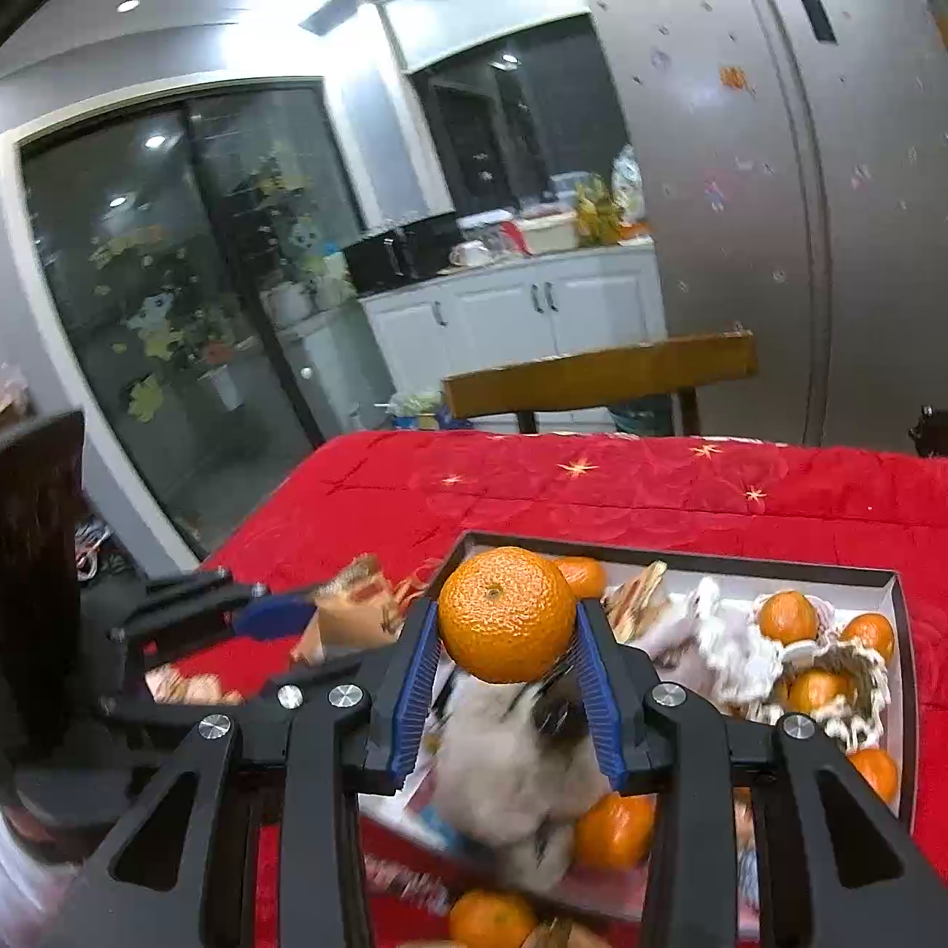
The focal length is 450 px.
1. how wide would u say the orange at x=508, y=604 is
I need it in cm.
3.5 cm
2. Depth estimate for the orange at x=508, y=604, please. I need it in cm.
10.9 cm
